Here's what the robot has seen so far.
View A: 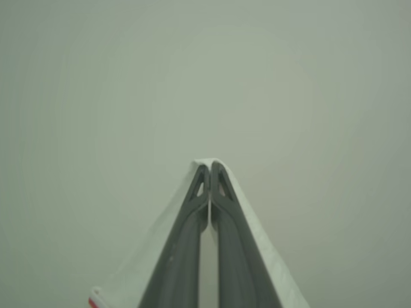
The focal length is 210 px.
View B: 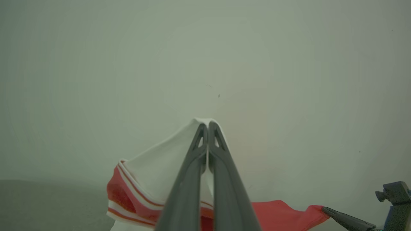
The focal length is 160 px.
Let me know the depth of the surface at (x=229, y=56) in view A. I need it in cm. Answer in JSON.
{"value_cm": 45.3}
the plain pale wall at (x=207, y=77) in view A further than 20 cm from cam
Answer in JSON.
{"value": true}
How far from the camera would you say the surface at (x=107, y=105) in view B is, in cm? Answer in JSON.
{"value_cm": 33.4}
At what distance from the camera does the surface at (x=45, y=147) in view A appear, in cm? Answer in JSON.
{"value_cm": 42.2}
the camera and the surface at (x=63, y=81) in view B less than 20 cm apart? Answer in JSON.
{"value": false}
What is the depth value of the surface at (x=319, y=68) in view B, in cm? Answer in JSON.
{"value_cm": 39.0}
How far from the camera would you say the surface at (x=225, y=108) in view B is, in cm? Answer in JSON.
{"value_cm": 37.5}
